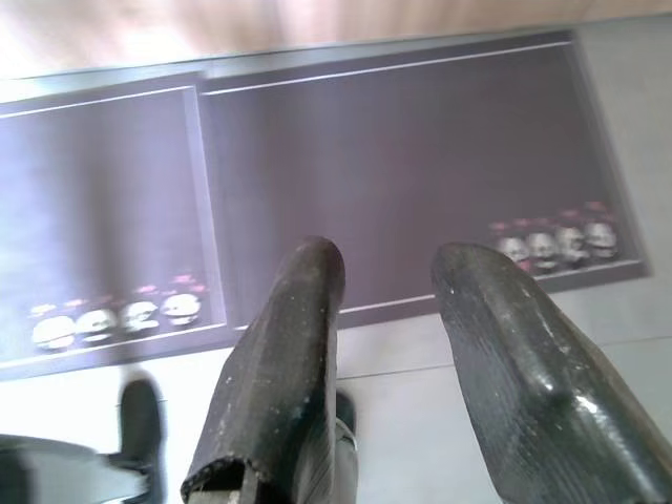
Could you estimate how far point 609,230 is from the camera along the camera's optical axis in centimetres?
73.7

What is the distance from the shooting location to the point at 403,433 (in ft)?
2.08

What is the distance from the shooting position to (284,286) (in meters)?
0.07

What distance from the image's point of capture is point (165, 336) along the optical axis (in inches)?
25.83

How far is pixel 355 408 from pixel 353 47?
0.63 m

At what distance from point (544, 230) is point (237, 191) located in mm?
526

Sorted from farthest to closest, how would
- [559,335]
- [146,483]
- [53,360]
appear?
[53,360] > [146,483] > [559,335]

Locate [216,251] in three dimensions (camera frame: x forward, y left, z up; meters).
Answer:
(0.687, 0.193, -0.007)

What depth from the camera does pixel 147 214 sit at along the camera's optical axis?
69.3 cm

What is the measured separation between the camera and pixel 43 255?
0.67 m

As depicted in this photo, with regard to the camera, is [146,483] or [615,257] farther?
[615,257]

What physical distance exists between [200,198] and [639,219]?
76.6 centimetres

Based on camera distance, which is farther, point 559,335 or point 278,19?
point 278,19

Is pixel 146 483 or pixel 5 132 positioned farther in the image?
pixel 5 132

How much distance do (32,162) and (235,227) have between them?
1.170ft

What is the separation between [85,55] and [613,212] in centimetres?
94.0

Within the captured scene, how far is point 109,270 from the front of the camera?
2.202 ft

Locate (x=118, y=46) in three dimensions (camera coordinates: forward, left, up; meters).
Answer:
(0.691, 0.356, 0.328)

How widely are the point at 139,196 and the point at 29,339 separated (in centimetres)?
27.0

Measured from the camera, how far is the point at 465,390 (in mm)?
83

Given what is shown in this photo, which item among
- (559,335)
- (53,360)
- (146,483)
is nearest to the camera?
(559,335)

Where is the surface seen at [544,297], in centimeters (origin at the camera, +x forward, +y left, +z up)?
(6.8, -3.3, -0.8)

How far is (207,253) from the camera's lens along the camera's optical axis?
68.6 centimetres
